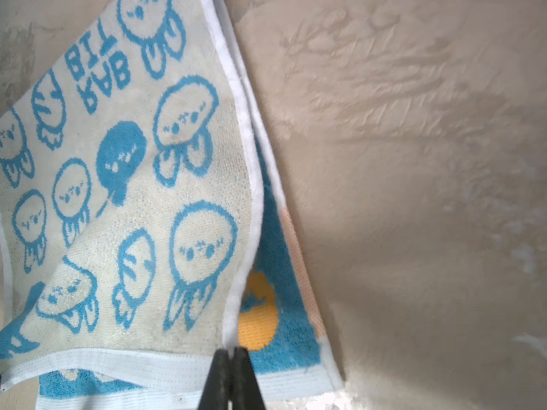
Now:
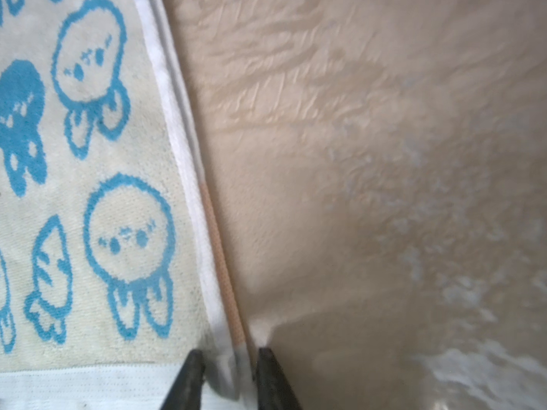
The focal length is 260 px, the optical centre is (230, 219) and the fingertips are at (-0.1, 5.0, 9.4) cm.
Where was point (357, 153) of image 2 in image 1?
[477, 165]
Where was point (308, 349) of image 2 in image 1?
[416, 327]
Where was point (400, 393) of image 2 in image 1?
[507, 368]
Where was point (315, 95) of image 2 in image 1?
[439, 117]
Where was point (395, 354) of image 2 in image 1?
[504, 335]
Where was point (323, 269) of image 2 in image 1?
[438, 259]
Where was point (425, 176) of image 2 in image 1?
[541, 187]
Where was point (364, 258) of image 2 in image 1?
[479, 252]
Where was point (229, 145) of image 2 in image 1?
[353, 152]
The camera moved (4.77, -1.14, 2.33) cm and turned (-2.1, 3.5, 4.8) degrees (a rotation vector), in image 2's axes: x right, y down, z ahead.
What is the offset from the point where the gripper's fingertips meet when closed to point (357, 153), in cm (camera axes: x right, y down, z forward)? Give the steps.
In image 1: (477, 165)
Lens distortion: small
Without the rotation = (477, 165) rotated by (2.1, -3.5, -4.8) degrees = (445, 139)
Parallax in x = 445 - 357 = 88 px
Pixels from centre = 445 - 230 = 215 px
Depth = (focal length * move right - pixels from centre * move ahead) / parallax = (260 * 4.77 - 215 * 2.33) / 88 = (1240.2 - 500.95) / 88 = 739.25 / 88 = 8.4 cm
Right of the camera = (x - centre x) * depth / focal length = (357 - 230) * 8.4 / 260 = 4.1 cm
Down from the camera = (y - centre y) * depth / focal length = (153 - 219) * 8.4 / 260 = -2.1 cm
From the fingertips = (right, down, depth) - fingertips = (4.1, -2.1, 8.4) - (-0.1, 5.0, 9.4) = (4.2, -7.1, -1.0) cm
Between the fingers? no
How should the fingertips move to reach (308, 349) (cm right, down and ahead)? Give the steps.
In image 1: (416, 327)
Lens distortion: small
Without the rotation = (416, 327) rotated by (2.1, -3.5, -4.8) degrees = (398, 298)
Parallax in x = 398 - 308 = 90 px
Pixels from centre = 398 - 230 = 168 px
Depth = (focal length * move right - pixels from centre * move ahead) / parallax = (260 * 4.77 - 168 * 2.33) / 90 = (1240.2 - 391.44) / 90 = 848.76 / 90 = 9.4 cm
Right of the camera: about 2.8 cm
Down from the camera: about 4.4 cm
From the fingertips = (right, down, depth) - fingertips = (2.8, 4.4, 9.4) - (-0.1, 5.0, 9.4) = (2.9, -0.6, 0.0) cm
Between the fingers? maybe
